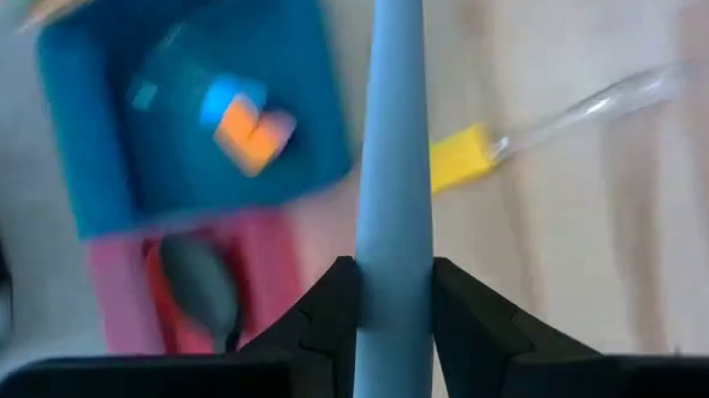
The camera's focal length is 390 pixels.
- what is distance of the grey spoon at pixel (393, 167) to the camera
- 10.3 cm
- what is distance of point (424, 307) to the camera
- 9.9 cm
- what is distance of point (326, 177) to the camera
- 30.6 cm
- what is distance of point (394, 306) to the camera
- 9.8 cm
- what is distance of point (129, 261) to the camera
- 37.5 cm
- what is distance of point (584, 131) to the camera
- 23.7 cm
